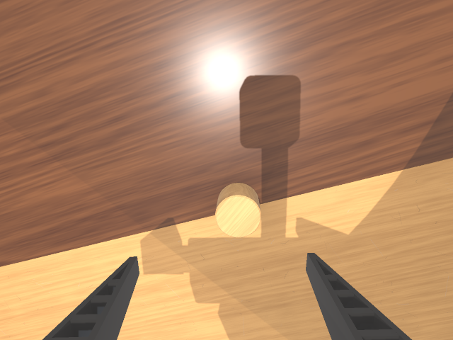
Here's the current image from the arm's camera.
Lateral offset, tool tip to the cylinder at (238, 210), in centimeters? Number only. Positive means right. +1.2
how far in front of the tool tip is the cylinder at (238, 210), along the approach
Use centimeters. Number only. 5.3
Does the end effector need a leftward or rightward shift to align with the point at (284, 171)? right
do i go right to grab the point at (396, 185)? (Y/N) Y
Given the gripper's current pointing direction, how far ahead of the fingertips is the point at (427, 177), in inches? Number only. 3.0
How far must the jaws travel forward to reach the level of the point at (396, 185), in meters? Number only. 0.076
